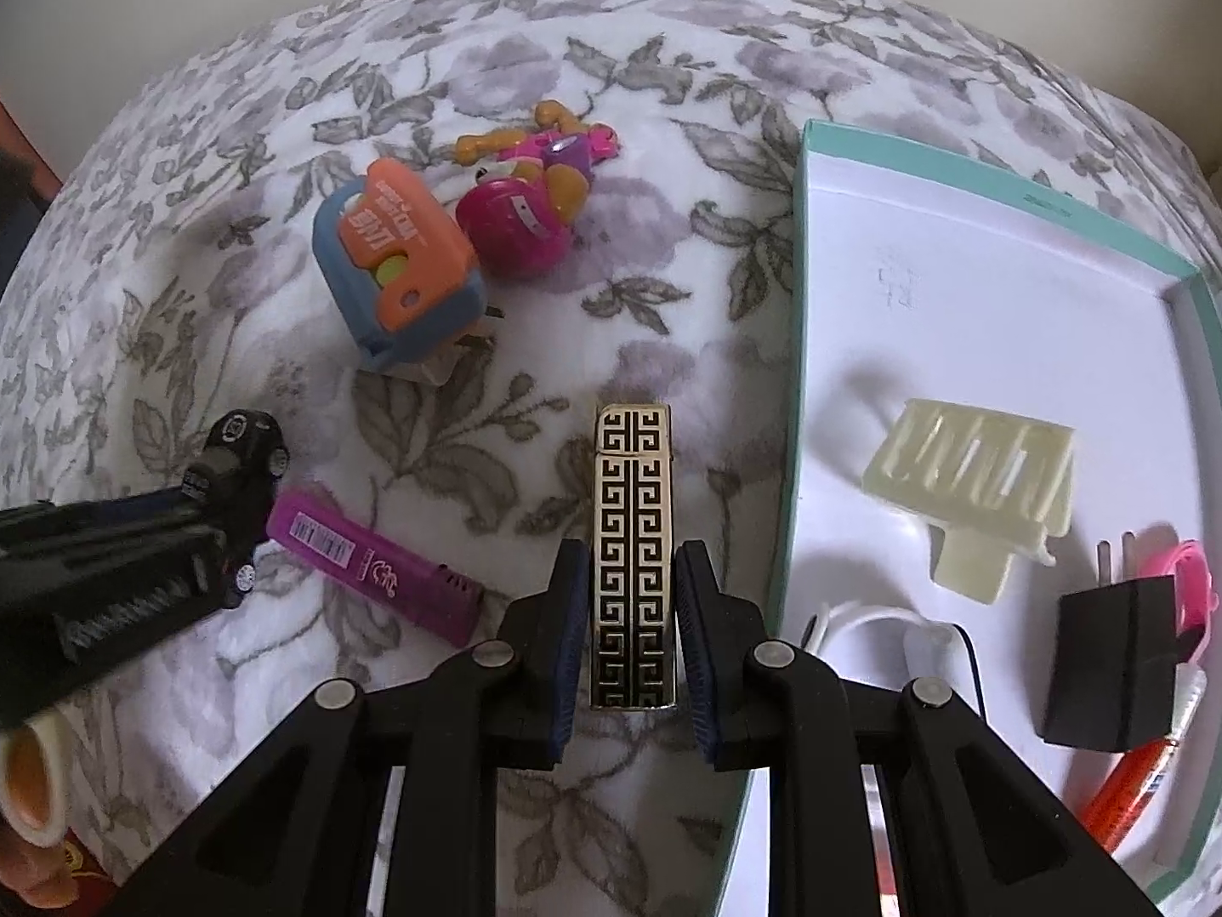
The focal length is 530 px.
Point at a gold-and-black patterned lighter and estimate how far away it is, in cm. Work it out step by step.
Position in the image: (632, 550)
Opposite edges: (593, 557), (671, 557)
Span in the image = 671 - 593 = 78 px
Physical span ~ 1.8 cm
Distance from the camera = focal length * physical span / span in the image = 530 * 1.8 / 78 = 12.2 cm
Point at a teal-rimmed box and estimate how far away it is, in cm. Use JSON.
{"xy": [796, 329], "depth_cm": 13.9}
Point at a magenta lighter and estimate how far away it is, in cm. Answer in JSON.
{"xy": [375, 567], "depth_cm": 13.5}
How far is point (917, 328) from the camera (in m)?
0.157
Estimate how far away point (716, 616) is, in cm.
9.2
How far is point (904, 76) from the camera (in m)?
0.210
